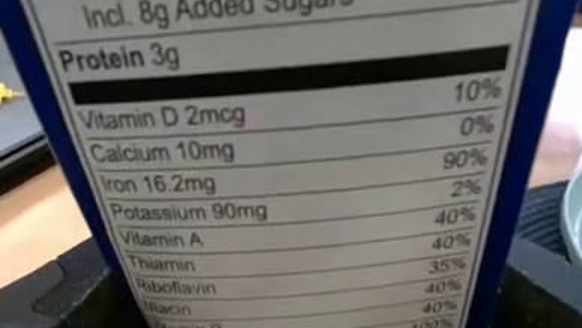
### Depth check: which is nearer the camera, the narrow nutrition panel seen at column 284, row 294 or the spot at column 562, row 209?
narrow nutrition panel seen at column 284, row 294

### the depth at the spot at column 560, row 322 in mm? Just the number.
67

### Distance of the spot at column 101, row 168 from the lens in mm? Just the number.
57

### Please report the distance between the lens and the spot at column 294, row 318. I need it in mm. Just the number.
72

### From the camera, how far is the spot at column 480, row 275 in mm? Just the number.
69

### The spot at column 246, row 296 is less than 30 mm from camera, true? Answer yes or no.
No.

### What's the z-distance of the spot at column 239, row 56 from the camera in mm? Just the number.
50

